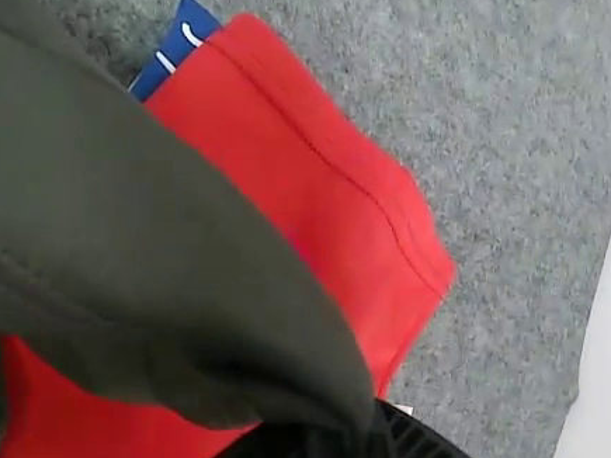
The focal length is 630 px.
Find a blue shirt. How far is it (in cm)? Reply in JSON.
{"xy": [173, 44], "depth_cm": 21.7}
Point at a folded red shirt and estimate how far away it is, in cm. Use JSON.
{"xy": [306, 228], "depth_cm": 23.3}
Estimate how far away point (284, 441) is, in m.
0.113
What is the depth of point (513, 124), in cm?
36.8
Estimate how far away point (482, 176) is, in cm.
35.6
